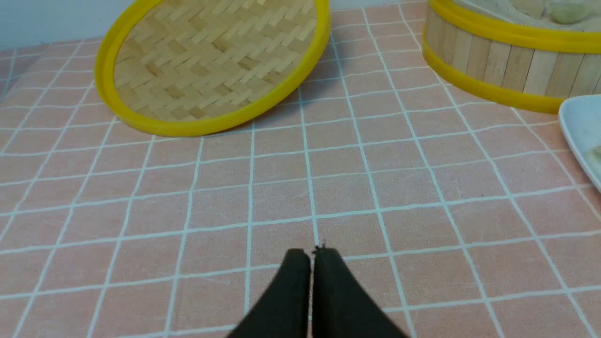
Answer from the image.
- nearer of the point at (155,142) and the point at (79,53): The point at (155,142)
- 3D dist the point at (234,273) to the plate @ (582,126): 30 cm
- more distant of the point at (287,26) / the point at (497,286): The point at (287,26)
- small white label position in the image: No small white label in this image
